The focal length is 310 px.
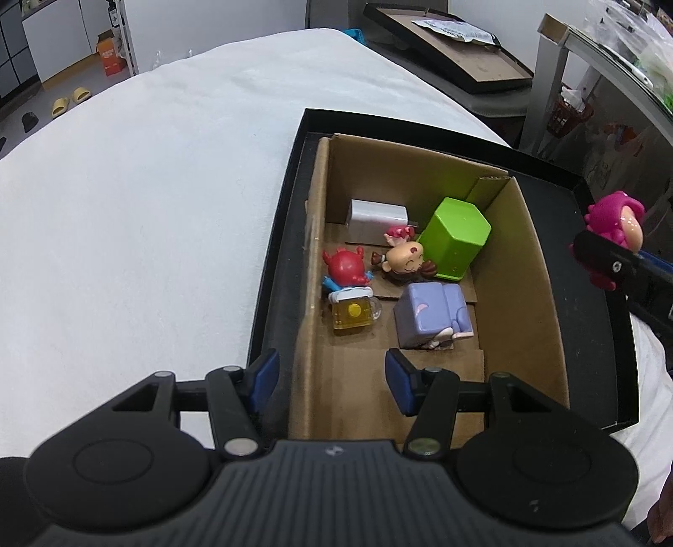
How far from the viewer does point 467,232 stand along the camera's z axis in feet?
0.727

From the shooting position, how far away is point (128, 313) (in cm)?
22.9

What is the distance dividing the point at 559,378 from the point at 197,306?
26.7 centimetres

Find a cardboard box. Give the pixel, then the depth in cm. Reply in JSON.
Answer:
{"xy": [541, 295], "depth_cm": 17.2}

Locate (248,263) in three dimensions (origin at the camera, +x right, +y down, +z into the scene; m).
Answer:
(-0.072, -0.015, 0.263)

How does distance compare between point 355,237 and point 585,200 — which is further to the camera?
point 585,200

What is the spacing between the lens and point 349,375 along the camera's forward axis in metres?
0.219

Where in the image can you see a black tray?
(278, 252)

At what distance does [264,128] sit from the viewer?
1.162 feet

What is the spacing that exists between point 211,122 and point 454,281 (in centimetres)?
35.3

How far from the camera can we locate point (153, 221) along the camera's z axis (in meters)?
0.275

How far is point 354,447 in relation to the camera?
60 mm

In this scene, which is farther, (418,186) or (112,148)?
(112,148)

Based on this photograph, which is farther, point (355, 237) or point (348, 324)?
point (355, 237)

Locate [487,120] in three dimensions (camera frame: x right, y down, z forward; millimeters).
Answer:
(310, -321, 512)

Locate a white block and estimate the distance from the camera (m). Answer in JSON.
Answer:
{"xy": [377, 214], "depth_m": 0.243}

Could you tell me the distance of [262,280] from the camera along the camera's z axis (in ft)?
0.722

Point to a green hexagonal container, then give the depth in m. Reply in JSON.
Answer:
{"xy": [457, 237], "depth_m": 0.218}

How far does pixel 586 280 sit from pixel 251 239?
39.5cm

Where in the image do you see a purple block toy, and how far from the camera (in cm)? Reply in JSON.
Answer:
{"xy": [432, 314], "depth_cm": 20.5}

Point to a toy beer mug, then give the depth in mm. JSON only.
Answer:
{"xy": [353, 312], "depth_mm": 221}

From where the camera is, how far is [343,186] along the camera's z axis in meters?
0.239

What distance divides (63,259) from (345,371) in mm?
311
